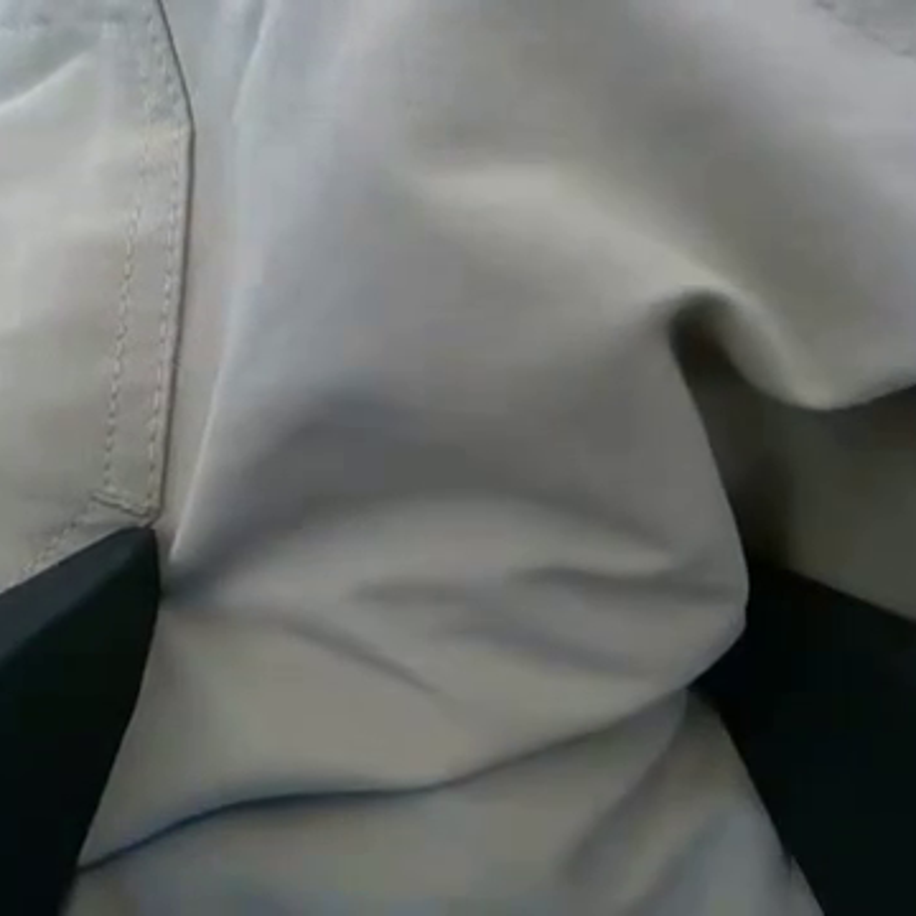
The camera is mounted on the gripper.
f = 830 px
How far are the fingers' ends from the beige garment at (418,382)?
0.037 m
